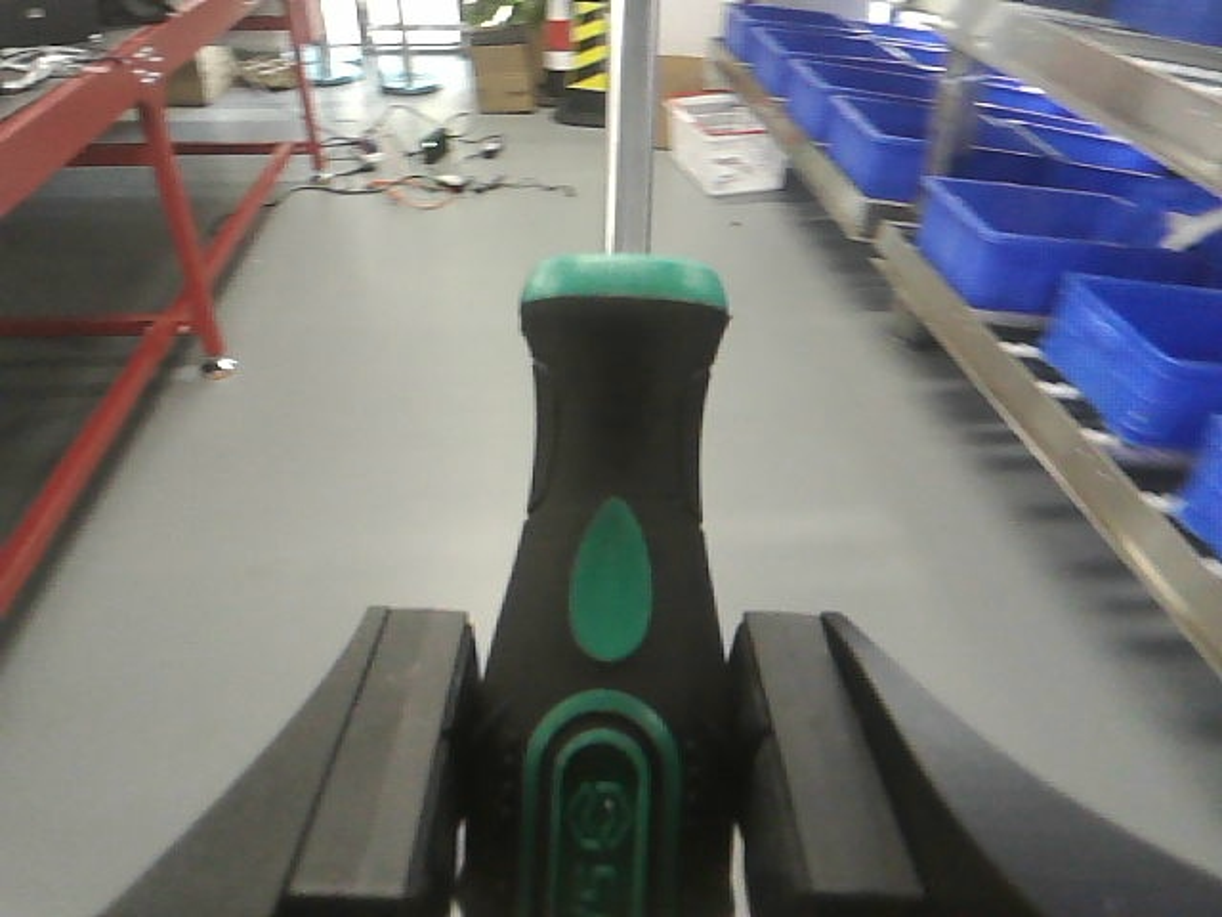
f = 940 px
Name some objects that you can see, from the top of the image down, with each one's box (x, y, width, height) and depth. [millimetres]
red metal frame: [0, 0, 323, 617], 1582 mm
metal rack: [710, 0, 512, 674], 1272 mm
blue plastic bin: [750, 29, 149, 67], 3114 mm
blue plastic bin: [787, 61, 151, 80], 2691 mm
white box: [666, 92, 121, 105], 3238 mm
blue plastic bin: [829, 97, 210, 106], 2283 mm
blue plastic bin: [918, 178, 289, 137], 1797 mm
blue plastic bin: [1043, 275, 179, 176], 1472 mm
blue plastic bin: [1176, 415, 46, 141], 1323 mm

